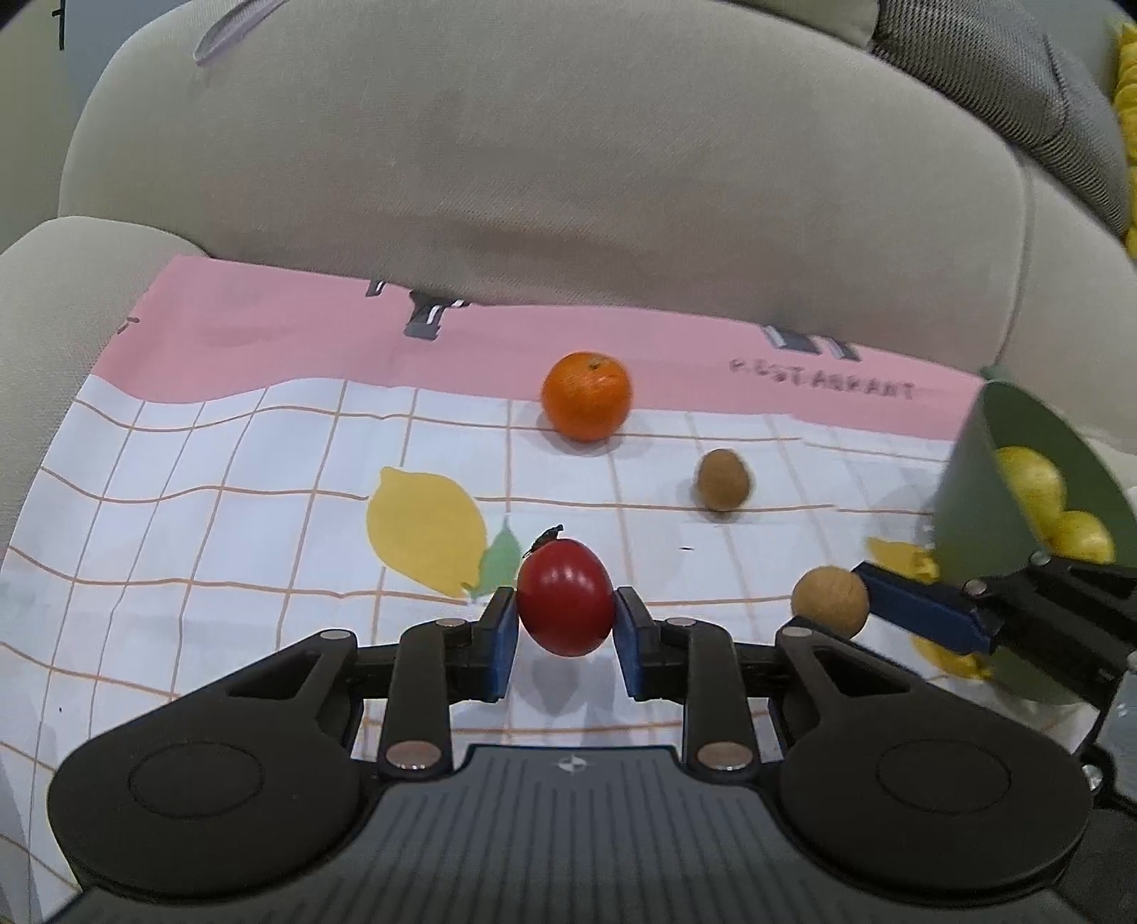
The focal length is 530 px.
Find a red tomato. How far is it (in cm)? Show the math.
Pixel: (566, 601)
Endpoints: (525, 557), (605, 637)
Apparent size = √((605 − 525)² + (637 − 557)²) = 113 px
Physical size ≈ 3.2 cm
Depth = focal length × physical size / apparent size = 530 × 3.2 / 113 = 15.0 cm
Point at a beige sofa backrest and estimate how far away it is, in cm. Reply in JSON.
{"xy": [676, 155], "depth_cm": 32.3}
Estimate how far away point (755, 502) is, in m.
0.24
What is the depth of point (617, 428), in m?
0.25
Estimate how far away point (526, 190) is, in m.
0.33
